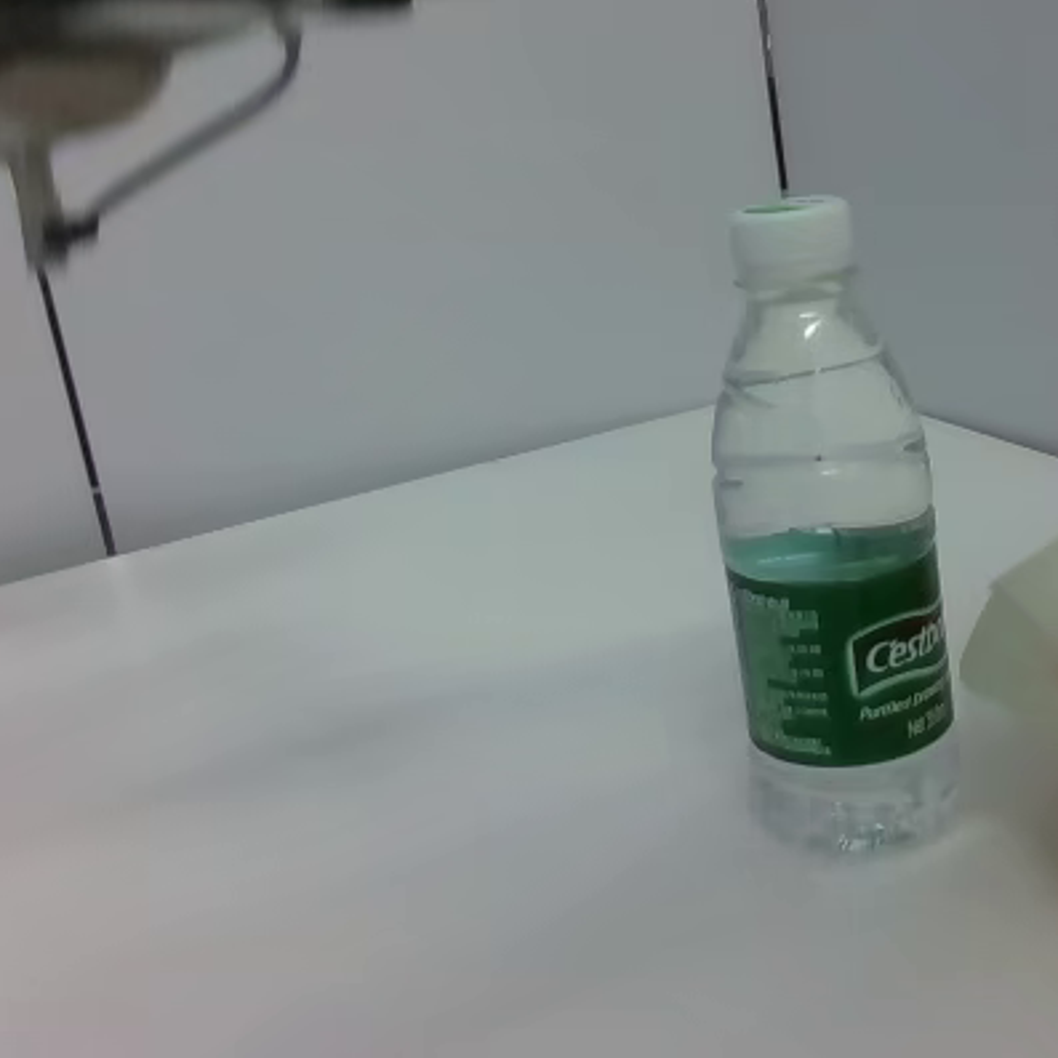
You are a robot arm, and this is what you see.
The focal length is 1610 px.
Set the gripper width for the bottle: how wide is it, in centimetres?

I'd put it at 6 cm.

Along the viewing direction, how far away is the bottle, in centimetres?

Close to 42 cm.

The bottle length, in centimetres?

It's 18 cm long.

